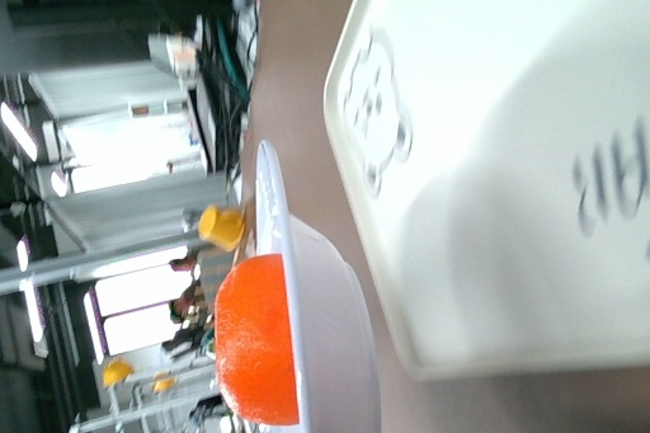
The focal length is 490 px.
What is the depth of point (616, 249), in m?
0.20
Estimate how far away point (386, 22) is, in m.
0.33
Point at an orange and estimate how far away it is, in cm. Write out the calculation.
Pixel: (253, 332)
Endpoints: (245, 260), (260, 422)
Span in pixels = √((260 - 245)² + (422 - 260)²) = 163 px
Real span ≈ 6.3 cm
Depth = focal length · real span / span in pixels = 490 · 6.3 / 163 = 18.9 cm
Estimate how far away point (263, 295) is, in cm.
18.5
